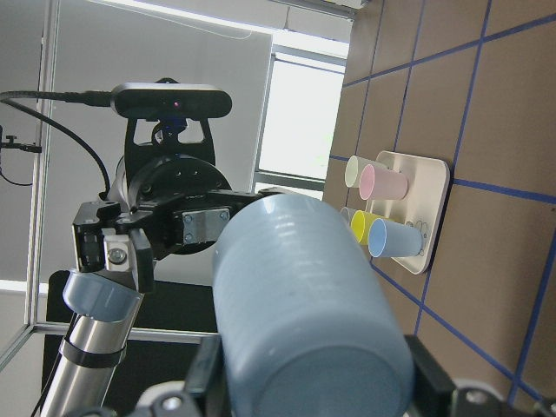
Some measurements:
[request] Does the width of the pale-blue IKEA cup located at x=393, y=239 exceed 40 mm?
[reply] yes
